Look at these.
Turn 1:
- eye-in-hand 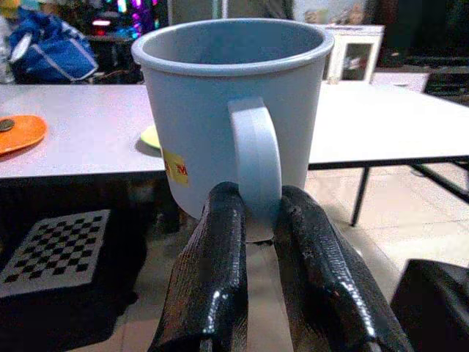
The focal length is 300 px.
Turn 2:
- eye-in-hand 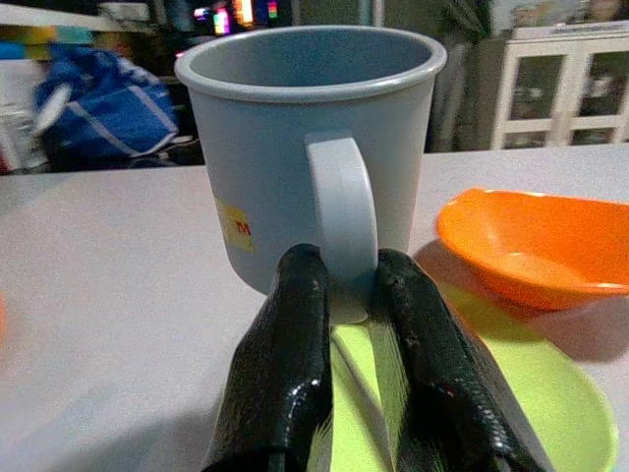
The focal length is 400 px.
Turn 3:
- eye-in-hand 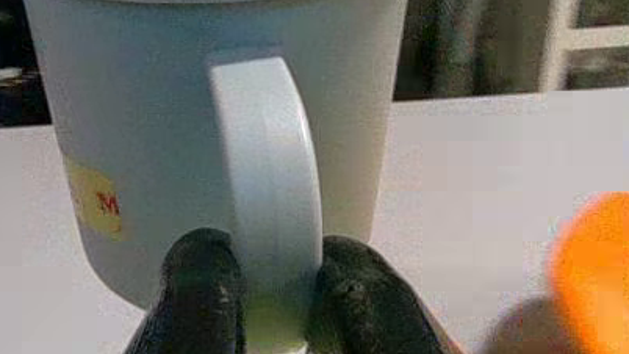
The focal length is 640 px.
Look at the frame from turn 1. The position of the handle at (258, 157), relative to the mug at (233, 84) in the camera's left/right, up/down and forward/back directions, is 0.007 meters to the right, 0.024 meters down and 0.011 meters back.
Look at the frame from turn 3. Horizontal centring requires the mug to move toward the right.
